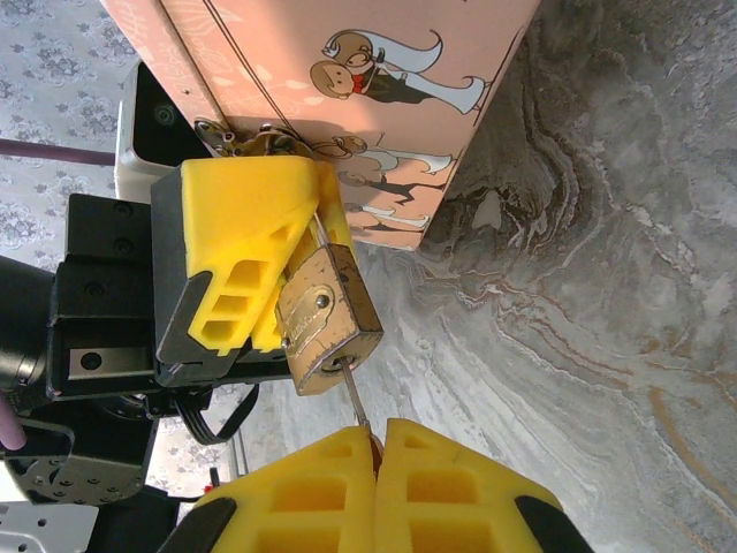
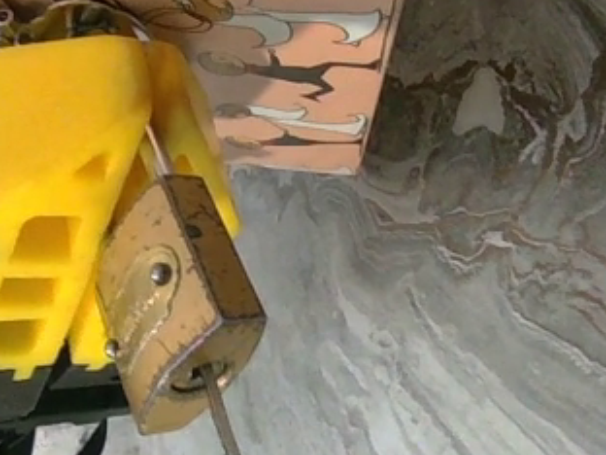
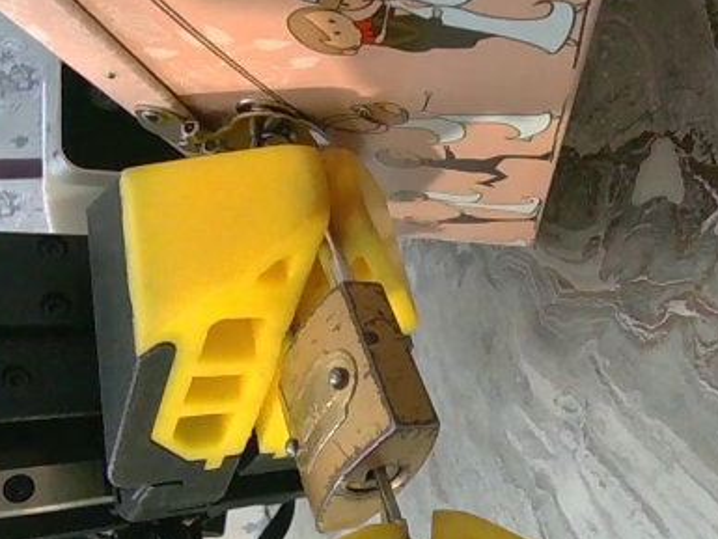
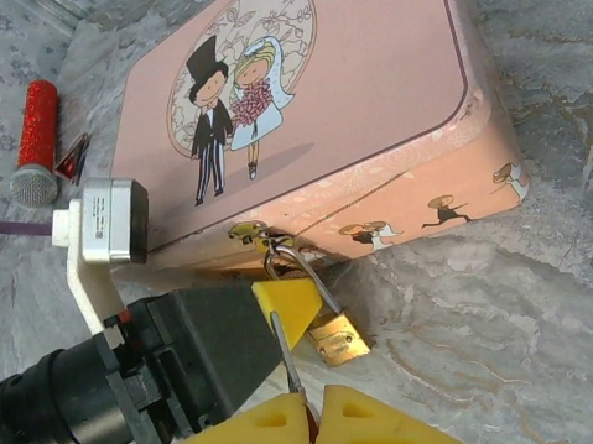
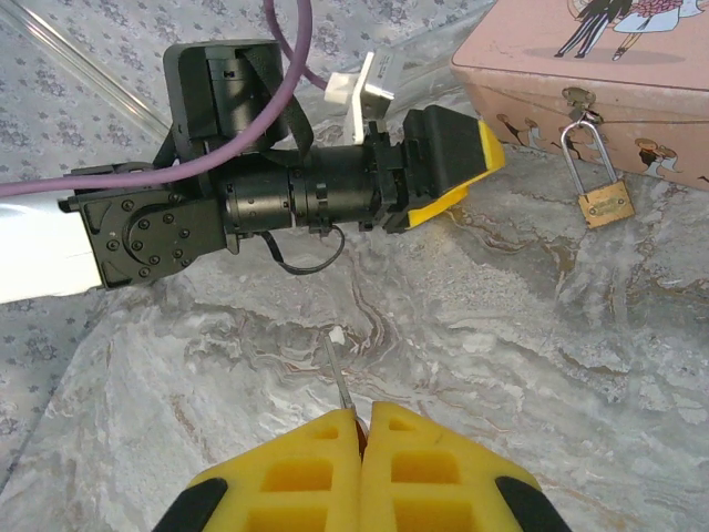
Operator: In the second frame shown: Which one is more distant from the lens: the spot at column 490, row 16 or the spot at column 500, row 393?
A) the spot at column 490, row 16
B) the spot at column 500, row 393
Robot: A
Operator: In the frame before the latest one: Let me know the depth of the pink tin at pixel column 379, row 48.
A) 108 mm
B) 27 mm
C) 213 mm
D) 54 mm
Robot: C
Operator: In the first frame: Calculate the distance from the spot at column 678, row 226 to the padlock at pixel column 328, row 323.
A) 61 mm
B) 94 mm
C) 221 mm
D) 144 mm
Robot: B
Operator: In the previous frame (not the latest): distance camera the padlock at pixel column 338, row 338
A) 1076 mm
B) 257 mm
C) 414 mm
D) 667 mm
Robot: B
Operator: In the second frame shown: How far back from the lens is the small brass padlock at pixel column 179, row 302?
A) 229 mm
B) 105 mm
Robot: B
